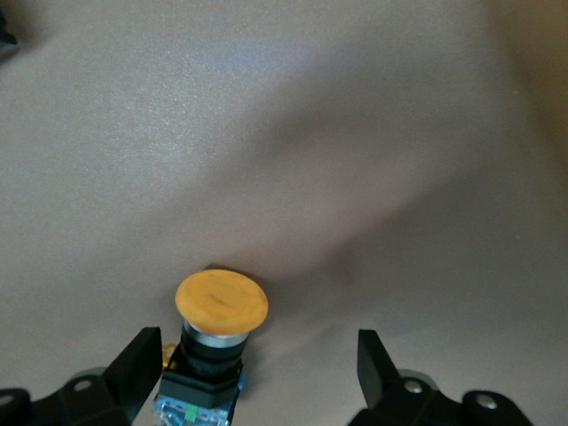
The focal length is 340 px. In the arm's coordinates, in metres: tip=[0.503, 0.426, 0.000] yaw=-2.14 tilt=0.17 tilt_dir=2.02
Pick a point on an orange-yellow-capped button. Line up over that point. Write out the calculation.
Orange-yellow-capped button: pixel (217, 329)
Spot straight below the gripper: (264, 335)
Offset right in the picture ≈ -0.013 m
Offset up in the picture ≈ 0.024 m
Picture right, in the arm's axes = (cos(yaw), sin(yaw)) = (cos(-2.14), sin(-2.14)) = (-0.539, -0.842)
Picture up, in the arm's axes = (-sin(yaw), cos(yaw)) = (0.842, -0.539)
Move = offset right × picture right + offset up × picture up = -0.013 × (-0.539, -0.842) + 0.024 × (0.842, -0.539) = (0.027, -0.002) m
Target = tip + move = (0.503, 0.426) + (0.027, -0.002) = (0.530, 0.424) m
Length of the move = √(0.027² + (-0.002)²) = 0.027 m
Lined up before the move (within 0.02 m)? 0.027 ≥ 0.02, so no
